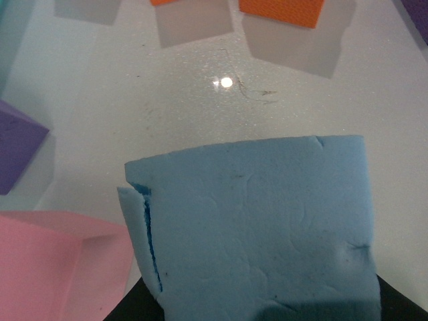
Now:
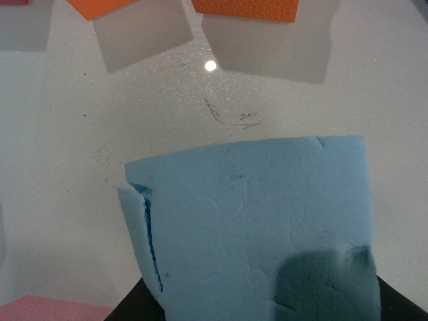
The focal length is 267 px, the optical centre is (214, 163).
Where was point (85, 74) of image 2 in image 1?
[142, 46]
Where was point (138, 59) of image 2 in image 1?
[187, 40]
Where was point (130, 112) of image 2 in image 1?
[174, 80]
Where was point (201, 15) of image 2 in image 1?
[243, 14]
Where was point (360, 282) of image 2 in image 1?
on the gripper
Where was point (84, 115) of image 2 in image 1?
[138, 76]
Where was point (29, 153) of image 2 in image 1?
[84, 101]
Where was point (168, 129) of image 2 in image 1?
[203, 96]
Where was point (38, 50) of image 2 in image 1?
[107, 23]
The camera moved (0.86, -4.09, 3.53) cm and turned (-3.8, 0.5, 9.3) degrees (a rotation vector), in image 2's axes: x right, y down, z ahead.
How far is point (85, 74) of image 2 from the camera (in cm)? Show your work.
Match in image 1: (142, 46)
Lens distortion: small
Corrected for the turn = (142, 46) rotated by (3.8, -0.5, -9.3) degrees = (117, 38)
Shift in y = 38 - 74 = -36 px
Pixels from centre = 38 - 163 = -125 px
Depth = (focal length * move down - pixels from centre * move ahead) / shift = (267 * (-4.09) - (-125) * 3.53) / (-36) = (-1092.03 - (-441.25)) / (-36) = -650.78 / (-36) = 18.1 cm
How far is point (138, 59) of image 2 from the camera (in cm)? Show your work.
Match in image 1: (187, 40)
Lens distortion: small
Corrected for the turn = (187, 40) rotated by (3.8, -0.5, -9.3) degrees = (162, 24)
Shift in y = 24 - 59 = -35 px
Pixels from centre = 24 - 163 = -139 px
Depth = (focal length * move down - pixels from centre * move ahead) / shift = (267 * (-4.09) - (-139) * 3.53) / (-35) = (-1092.03 - (-490.67)) / (-35) = -601.36 / (-35) = 17.2 cm
